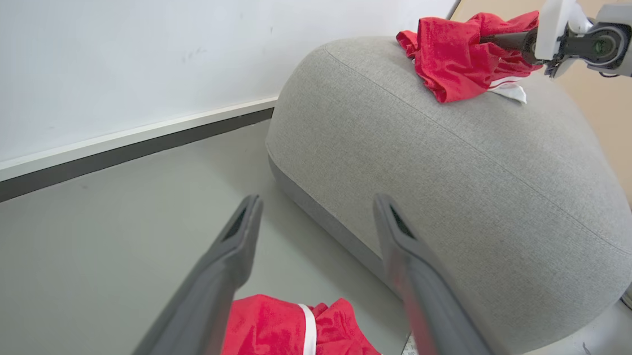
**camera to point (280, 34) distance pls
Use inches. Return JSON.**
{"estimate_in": 25.6}

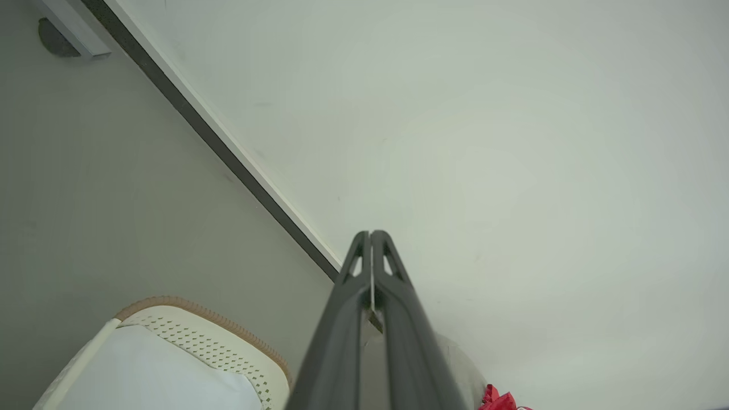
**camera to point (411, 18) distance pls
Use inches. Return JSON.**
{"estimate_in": 19.2}

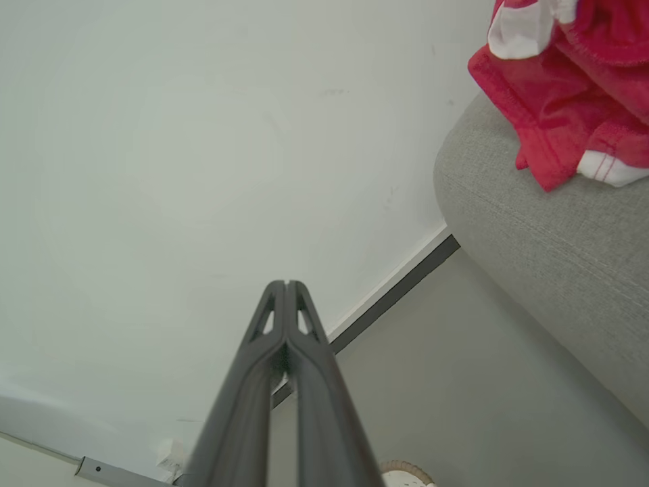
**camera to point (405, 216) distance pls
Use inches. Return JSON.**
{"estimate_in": 28.1}

